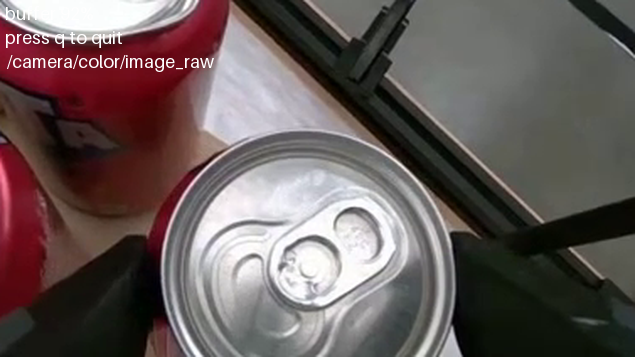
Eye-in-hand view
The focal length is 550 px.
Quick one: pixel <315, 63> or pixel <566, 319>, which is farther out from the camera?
Pixel <315, 63>

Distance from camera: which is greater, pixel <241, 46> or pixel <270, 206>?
Pixel <241, 46>

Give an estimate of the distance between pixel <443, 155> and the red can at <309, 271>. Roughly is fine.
0.22 m

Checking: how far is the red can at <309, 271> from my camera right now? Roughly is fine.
0.10 m

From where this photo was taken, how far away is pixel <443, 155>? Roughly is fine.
0.31 m

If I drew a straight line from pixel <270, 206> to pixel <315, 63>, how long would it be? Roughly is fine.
0.22 m

